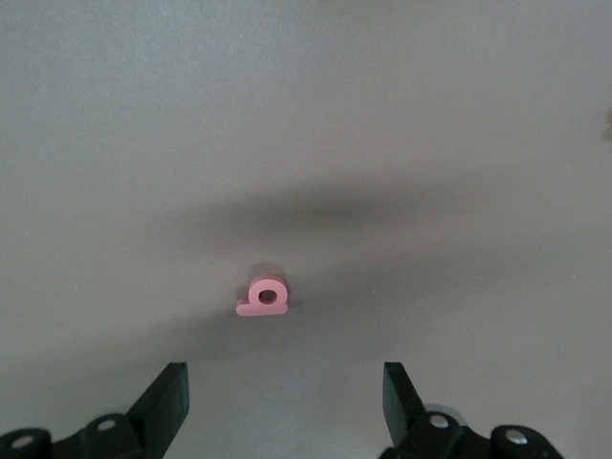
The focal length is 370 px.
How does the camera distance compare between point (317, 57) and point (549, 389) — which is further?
point (549, 389)

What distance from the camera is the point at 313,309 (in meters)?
0.252

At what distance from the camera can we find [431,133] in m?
0.223

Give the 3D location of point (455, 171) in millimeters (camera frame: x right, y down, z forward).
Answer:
(92, -39, 233)

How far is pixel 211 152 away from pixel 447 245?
0.533ft

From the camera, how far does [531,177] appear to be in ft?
0.789

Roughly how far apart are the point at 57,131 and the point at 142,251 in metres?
0.078

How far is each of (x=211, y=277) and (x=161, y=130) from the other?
9.3 centimetres

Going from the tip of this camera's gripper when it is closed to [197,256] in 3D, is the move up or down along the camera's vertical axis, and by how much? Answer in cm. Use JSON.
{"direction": "up", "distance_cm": 4.8}

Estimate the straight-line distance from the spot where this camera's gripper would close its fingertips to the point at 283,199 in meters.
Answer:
0.103

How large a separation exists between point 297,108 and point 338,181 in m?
0.048

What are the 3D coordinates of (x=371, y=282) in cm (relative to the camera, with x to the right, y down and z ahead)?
(4.2, 3.3, 25.1)

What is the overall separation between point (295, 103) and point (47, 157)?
0.139 m

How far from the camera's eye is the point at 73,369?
243mm

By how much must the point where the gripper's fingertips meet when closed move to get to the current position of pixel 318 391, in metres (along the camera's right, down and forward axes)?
(0.018, 0.055, 0.111)

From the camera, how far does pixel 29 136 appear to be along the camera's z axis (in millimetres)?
196

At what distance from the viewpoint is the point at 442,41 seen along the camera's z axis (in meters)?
0.207

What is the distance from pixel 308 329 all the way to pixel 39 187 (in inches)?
7.21

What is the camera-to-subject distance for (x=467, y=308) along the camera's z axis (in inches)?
10.56

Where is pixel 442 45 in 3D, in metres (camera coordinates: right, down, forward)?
(0.075, -0.106, 0.208)

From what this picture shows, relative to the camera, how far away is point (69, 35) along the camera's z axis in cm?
18.5

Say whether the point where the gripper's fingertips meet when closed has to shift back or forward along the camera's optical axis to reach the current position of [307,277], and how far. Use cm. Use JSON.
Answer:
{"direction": "forward", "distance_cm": 7.9}

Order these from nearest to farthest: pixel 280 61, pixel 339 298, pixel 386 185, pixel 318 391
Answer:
pixel 280 61 → pixel 386 185 → pixel 339 298 → pixel 318 391

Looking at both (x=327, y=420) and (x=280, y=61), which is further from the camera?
(x=327, y=420)

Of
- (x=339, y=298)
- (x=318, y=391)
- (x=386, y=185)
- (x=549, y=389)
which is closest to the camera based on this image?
(x=386, y=185)

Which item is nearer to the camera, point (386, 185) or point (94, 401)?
point (386, 185)

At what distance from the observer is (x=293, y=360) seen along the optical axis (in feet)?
0.863
